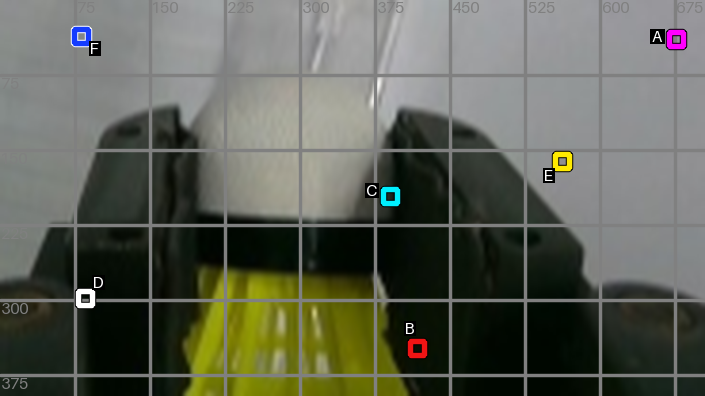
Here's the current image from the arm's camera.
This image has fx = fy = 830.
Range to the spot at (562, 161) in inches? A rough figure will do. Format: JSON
{"estimate_in": 10}
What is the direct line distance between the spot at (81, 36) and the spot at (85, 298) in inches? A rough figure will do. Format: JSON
{"estimate_in": 7}
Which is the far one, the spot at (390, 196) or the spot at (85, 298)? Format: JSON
{"estimate": "spot at (390, 196)"}
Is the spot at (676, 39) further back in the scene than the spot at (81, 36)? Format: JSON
{"estimate": true}
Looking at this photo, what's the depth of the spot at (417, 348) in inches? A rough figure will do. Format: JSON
{"estimate_in": 4}
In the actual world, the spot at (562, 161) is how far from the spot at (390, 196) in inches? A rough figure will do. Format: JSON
{"estimate_in": 6}
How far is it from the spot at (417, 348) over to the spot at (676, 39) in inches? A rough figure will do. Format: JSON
{"estimate_in": 8}
